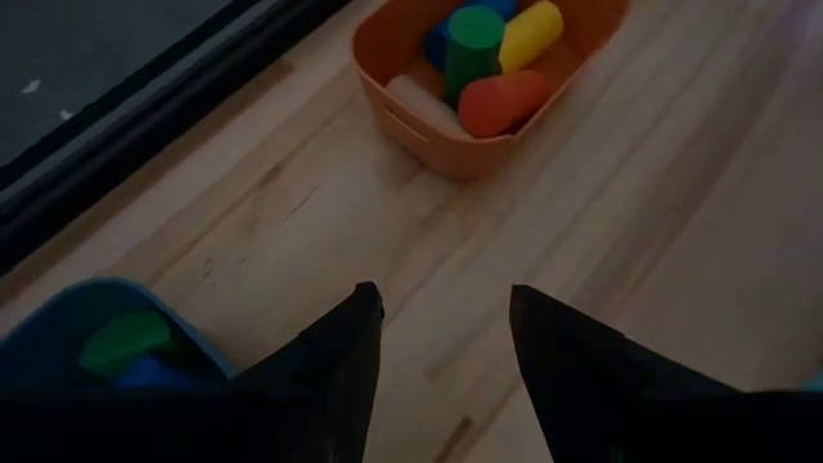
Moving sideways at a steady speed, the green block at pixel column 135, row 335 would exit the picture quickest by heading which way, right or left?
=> Left.
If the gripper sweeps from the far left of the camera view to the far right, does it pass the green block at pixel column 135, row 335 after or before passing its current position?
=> Before.
